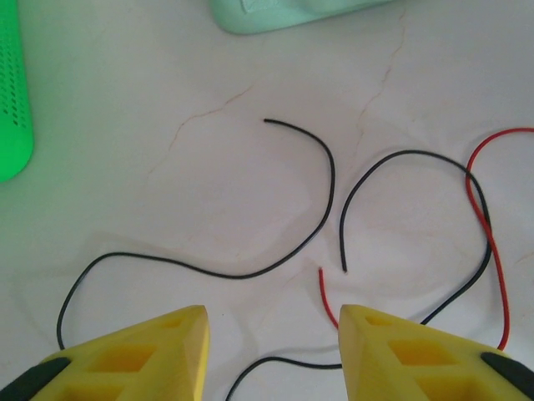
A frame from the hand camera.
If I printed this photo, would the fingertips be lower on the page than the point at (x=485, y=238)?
Yes.
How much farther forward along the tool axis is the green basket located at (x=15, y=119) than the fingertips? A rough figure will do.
Around 0.21 meters to go.
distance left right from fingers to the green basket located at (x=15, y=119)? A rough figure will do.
0.22 meters left, approximately.
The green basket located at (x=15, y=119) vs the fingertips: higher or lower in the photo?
The green basket located at (x=15, y=119) is higher in the photo.
